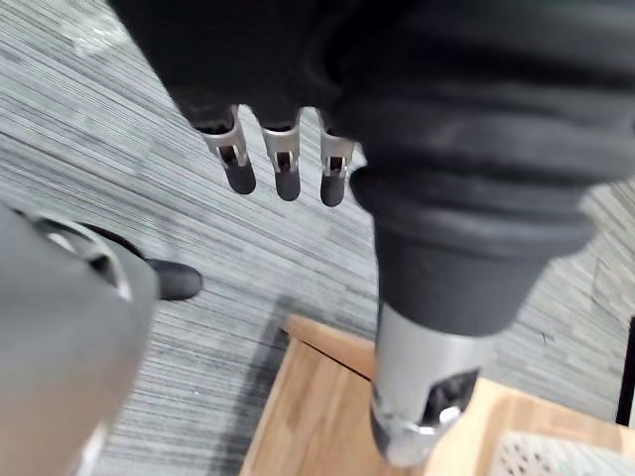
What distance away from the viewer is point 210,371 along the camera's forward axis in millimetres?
540

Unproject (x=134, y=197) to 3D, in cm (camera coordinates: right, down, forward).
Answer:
(-31.8, -8.3, 50.4)

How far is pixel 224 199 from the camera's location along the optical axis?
0.563 meters

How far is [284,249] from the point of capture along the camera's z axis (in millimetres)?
607

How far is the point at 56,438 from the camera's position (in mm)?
133

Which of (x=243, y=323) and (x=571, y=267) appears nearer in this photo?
(x=243, y=323)

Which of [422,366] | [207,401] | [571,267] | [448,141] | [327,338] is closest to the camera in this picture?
[448,141]

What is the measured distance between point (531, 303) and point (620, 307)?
59.0 cm

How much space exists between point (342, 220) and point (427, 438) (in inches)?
23.40

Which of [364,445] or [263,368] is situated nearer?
[364,445]

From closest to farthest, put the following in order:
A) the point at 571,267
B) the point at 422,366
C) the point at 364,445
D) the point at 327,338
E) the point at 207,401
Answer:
the point at 422,366
the point at 364,445
the point at 327,338
the point at 207,401
the point at 571,267

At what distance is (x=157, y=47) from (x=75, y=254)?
0.169 m

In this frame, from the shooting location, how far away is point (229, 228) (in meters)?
0.565

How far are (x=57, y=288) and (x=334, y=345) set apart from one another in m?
0.323

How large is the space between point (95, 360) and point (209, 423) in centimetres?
46.7

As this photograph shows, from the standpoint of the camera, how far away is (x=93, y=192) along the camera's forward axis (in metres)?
0.483

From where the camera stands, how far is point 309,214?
24.89 inches

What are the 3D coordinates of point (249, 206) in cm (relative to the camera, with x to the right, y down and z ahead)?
(-14.5, -7.9, 58.2)

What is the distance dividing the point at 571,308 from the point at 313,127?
1058 millimetres

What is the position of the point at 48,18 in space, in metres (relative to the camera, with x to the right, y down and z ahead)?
(-0.442, -0.367, 0.470)

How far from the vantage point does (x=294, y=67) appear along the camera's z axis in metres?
0.059

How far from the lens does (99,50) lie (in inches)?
19.51
